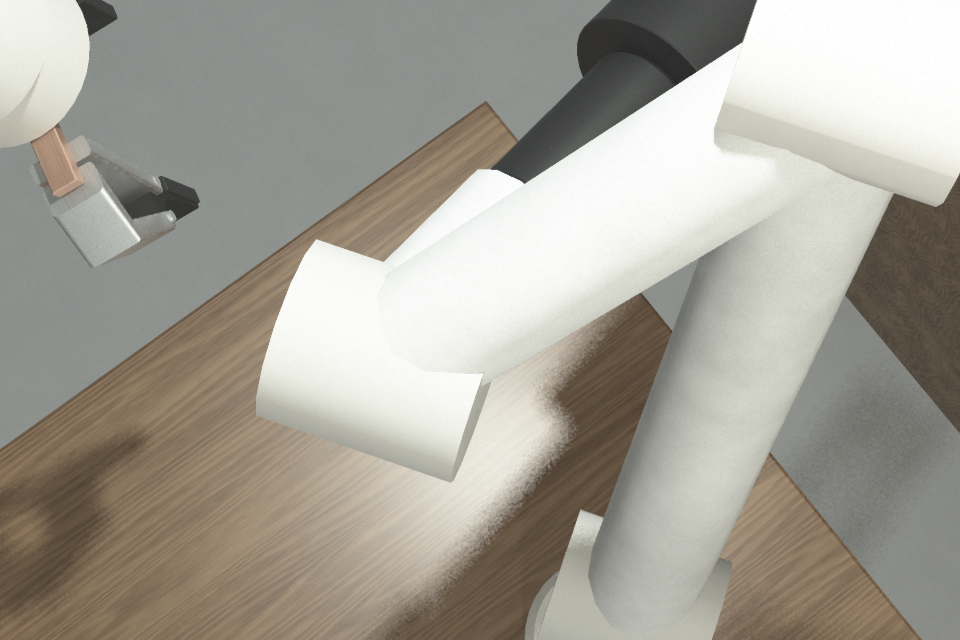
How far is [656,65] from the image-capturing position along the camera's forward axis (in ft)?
2.441

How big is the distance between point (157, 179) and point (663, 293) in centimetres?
112.8

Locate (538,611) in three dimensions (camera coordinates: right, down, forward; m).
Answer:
(0.028, 0.138, 1.025)

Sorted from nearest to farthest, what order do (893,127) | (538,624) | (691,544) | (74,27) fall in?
(893,127)
(74,27)
(691,544)
(538,624)

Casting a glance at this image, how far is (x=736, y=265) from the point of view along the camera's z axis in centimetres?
66.3

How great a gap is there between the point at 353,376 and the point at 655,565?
0.195 meters

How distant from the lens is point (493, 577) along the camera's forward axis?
1064 mm

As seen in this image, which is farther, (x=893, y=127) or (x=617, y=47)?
(x=617, y=47)

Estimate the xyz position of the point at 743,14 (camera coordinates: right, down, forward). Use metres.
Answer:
(0.090, -0.105, 0.743)

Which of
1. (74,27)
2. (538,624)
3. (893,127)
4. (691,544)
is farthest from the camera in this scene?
(538,624)

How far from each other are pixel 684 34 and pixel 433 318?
0.146m

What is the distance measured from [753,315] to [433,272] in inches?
3.96

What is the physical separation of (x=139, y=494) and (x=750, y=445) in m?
0.422

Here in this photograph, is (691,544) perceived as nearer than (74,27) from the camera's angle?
No

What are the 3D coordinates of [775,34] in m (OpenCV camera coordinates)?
(0.079, -0.076, 0.578)

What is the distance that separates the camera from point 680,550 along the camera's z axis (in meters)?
0.806

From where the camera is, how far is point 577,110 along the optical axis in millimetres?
732

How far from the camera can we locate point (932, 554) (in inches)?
72.64

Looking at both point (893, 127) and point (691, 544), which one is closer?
point (893, 127)

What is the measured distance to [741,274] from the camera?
0.664 m

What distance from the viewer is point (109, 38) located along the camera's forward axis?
76.80 inches

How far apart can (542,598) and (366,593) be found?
0.092m

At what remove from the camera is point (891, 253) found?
1.738 metres
